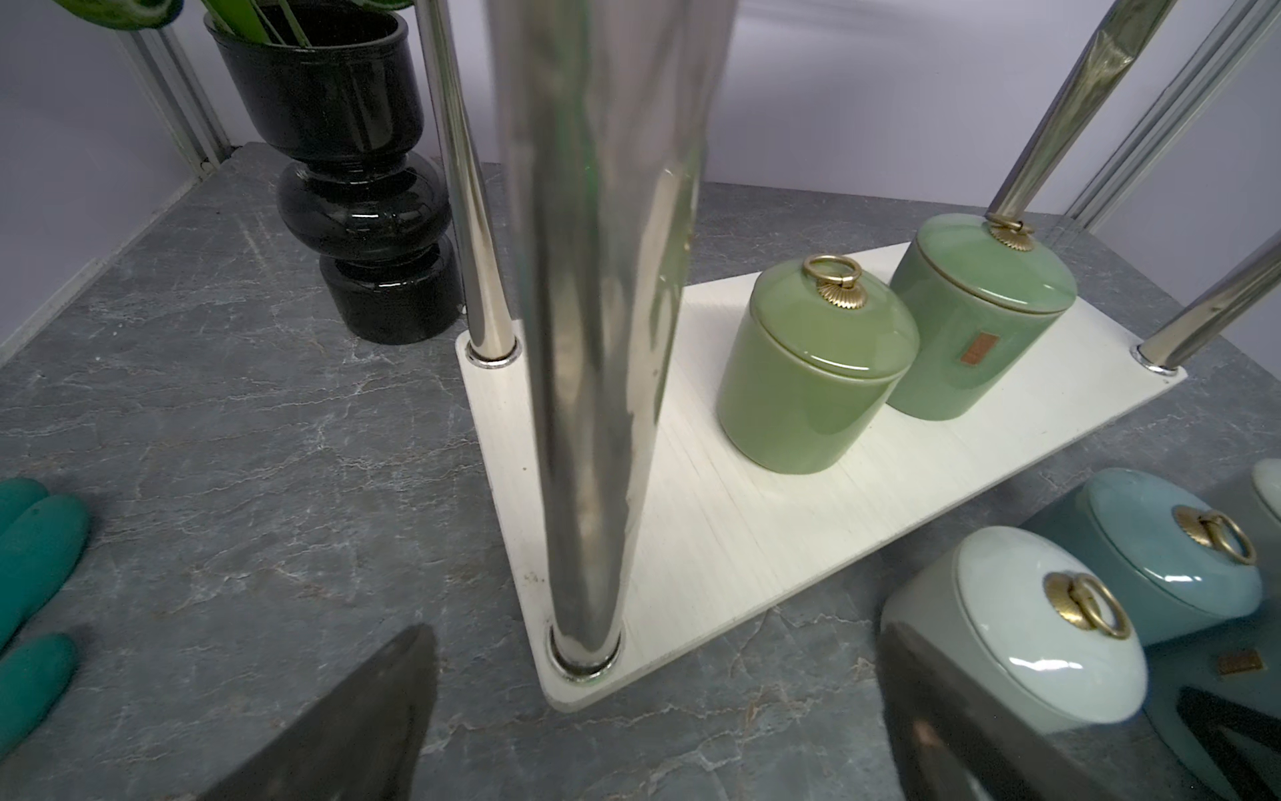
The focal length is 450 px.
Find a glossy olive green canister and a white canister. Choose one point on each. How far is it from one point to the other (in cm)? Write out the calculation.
Glossy olive green canister: at (820, 357), depth ≈ 18.0 cm
White canister: at (1007, 605), depth ≈ 18.2 cm
Offset across the image ≈ 12.1 cm
Depth offset = 18.2 - 18.0 = 0.2 cm
Total distance = sqrt(offset across the image^2 + depth offset^2) = sqrt(12.1^2 + 0.2^2) = 12.1 cm
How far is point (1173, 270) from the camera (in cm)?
58.7
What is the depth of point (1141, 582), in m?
0.21
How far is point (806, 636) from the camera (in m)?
0.25
